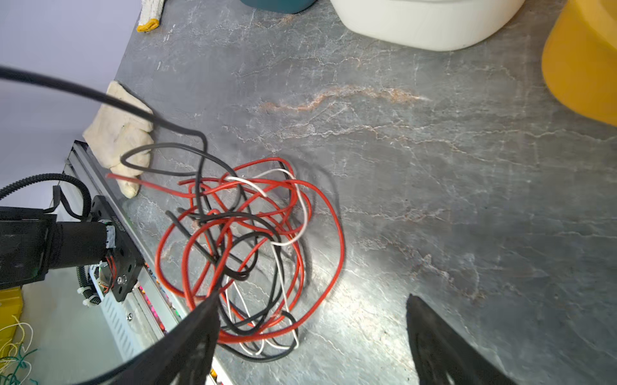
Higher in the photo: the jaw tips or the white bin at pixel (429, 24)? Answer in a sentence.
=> The white bin at pixel (429, 24) is higher in the photo.
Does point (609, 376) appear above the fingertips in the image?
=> No.
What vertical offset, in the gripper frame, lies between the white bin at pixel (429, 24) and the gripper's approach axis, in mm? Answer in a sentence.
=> Nudge it 112 millimeters up.
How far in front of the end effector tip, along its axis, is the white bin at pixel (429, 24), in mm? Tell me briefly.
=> Close to 106 millimeters.
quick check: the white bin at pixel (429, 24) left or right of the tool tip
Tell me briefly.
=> right
